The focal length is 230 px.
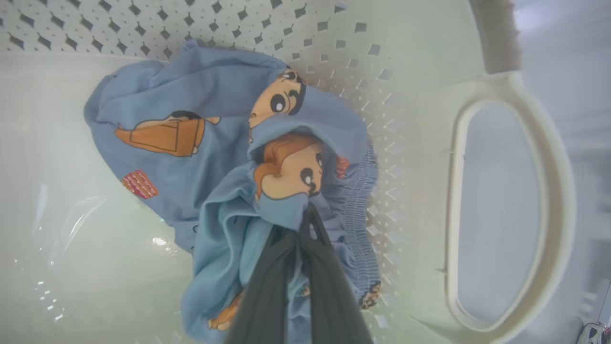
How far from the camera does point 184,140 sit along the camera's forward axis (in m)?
0.113

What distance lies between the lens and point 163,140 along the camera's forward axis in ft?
0.370

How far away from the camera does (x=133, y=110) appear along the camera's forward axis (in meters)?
0.108

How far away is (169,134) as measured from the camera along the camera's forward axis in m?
0.113

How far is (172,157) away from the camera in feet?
0.372
